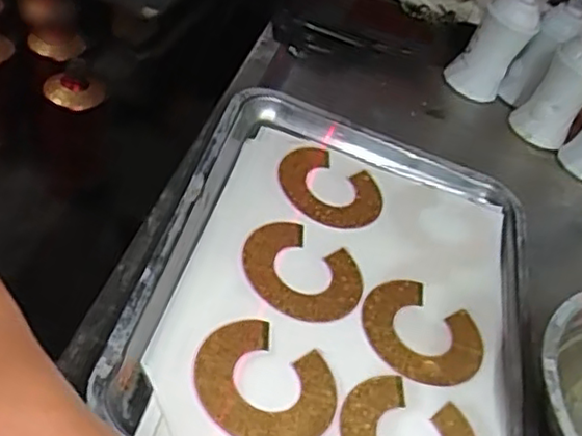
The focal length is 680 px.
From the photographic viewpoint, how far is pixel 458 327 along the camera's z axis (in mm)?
471

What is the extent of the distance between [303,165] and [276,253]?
0.358 feet

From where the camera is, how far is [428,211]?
1.848 feet

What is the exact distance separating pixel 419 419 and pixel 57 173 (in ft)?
2.050

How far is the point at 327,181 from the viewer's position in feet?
1.783

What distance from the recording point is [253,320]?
42.1 cm

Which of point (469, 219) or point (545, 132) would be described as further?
point (545, 132)

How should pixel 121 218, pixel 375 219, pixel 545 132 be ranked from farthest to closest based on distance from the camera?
pixel 121 218 → pixel 545 132 → pixel 375 219

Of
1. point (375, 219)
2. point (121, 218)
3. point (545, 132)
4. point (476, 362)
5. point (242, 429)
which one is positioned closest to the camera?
point (242, 429)

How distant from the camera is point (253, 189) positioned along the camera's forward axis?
1.652 feet

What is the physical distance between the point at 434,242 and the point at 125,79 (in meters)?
1.215

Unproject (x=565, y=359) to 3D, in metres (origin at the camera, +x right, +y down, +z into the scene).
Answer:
(0.188, 0.097, 0.472)

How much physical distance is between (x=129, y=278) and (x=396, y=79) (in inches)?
16.40

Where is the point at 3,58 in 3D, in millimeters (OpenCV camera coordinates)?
(-378, -209, 900)

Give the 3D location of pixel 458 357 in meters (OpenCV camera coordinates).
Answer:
(0.111, 0.093, 0.453)

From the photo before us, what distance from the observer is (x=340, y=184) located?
545 millimetres

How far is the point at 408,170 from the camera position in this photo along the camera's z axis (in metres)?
0.585

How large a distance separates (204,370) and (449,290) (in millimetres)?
205

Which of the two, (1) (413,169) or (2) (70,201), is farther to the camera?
(2) (70,201)

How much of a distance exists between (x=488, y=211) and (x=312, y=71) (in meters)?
0.227

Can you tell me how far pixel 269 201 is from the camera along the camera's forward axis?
1.650 feet

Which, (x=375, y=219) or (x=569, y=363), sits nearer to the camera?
(x=569, y=363)

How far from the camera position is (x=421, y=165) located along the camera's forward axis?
586 millimetres
